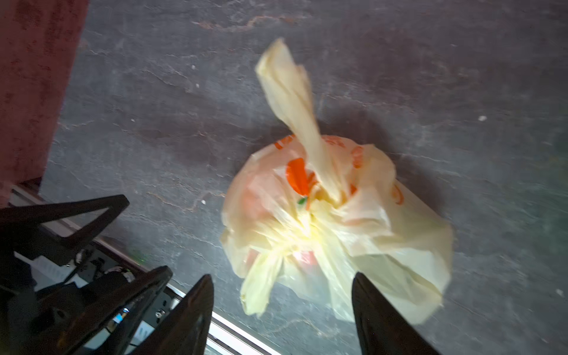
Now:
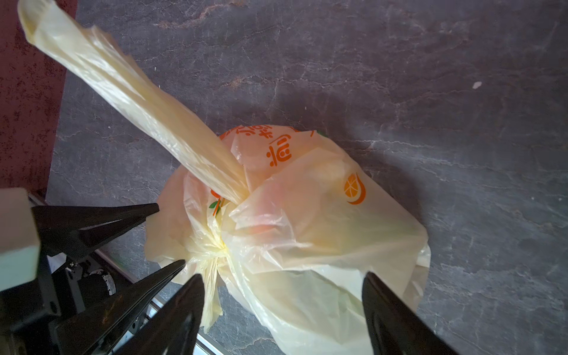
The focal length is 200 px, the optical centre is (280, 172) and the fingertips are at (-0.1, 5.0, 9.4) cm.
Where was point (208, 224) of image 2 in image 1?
[298, 217]
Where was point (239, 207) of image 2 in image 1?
[346, 204]
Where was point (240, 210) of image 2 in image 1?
[348, 206]
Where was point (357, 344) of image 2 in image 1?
[425, 305]
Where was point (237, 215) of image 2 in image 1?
[346, 210]
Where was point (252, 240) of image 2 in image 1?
[357, 229]
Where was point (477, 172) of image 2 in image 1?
[478, 182]
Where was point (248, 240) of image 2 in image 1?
[354, 230]
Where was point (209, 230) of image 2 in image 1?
[300, 222]
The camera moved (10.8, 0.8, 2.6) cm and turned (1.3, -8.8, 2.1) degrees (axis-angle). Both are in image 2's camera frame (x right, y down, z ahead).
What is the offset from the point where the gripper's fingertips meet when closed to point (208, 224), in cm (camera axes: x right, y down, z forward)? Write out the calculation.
In image 1: (298, 217)
Lens distortion: small
Corrected for the turn = (298, 217) rotated by (-1.3, 8.8, -2.1) degrees = (332, 222)
Shift in x = 332 - 208 = 124 px
Pixels from centre = 332 - 280 = 52 px
Depth = (focal length * move right - pixels from centre * move ahead) / shift = (200 * 10.8 - 52 * 2.6) / 124 = (2160 - 135.2) / 124 = 2024.8 / 124 = 16.3 cm
Right of the camera: about -5.9 cm
Down from the camera: about 4.0 cm
Offset = (right, down, depth) - fingertips = (-5.9, 4.0, 16.3) - (-0.1, 5.0, 9.4) = (-5.8, -1.0, 6.9) cm
Between the fingers? no
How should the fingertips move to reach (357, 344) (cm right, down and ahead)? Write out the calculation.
In image 1: (425, 305)
Lens distortion: small
Corrected for the turn = (425, 305) rotated by (-1.3, 8.8, -2.1) degrees = (487, 325)
Shift in x = 487 - 357 = 130 px
Pixels from centre = 487 - 280 = 207 px
Depth = (focal length * move right - pixels from centre * move ahead) / shift = (200 * 10.8 - 207 * 2.6) / 130 = (2160 - 538.2) / 130 = 1621.8 / 130 = 12.5 cm
Right of the camera: about 4.8 cm
Down from the camera: about 10.1 cm
Offset = (right, down, depth) - fingertips = (4.8, 10.1, 12.5) - (-0.1, 5.0, 9.4) = (4.9, 5.1, 3.1) cm
Between the fingers? no
